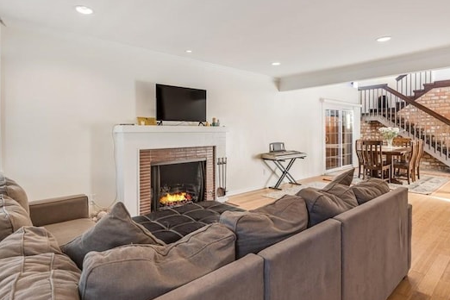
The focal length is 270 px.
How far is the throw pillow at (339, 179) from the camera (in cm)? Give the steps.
Edges: (323, 188), (353, 174)
Physical size ≈ 27.6 cm
Size in pixels = √((353 − 323)² + (188 − 174)²) = 33 px
Depth = focal length × physical size ÷ size in pixels = 270 × 27.6 ÷ 33 = 225.8 cm
